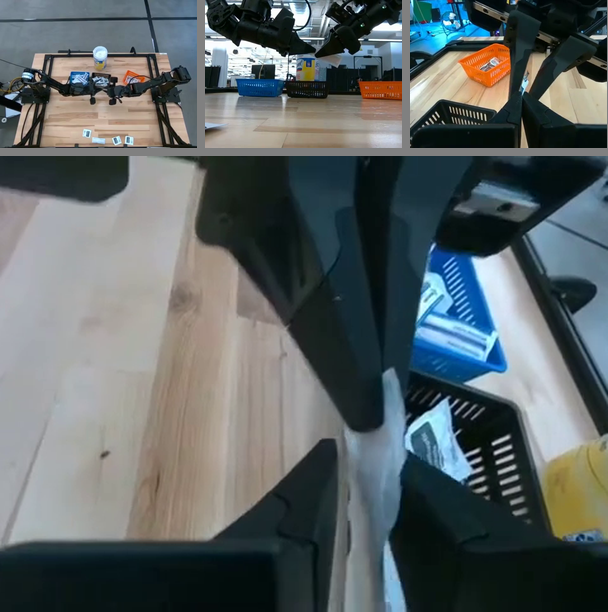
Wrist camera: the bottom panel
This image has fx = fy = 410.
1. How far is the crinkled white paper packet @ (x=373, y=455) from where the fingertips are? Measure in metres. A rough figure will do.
0.02 metres
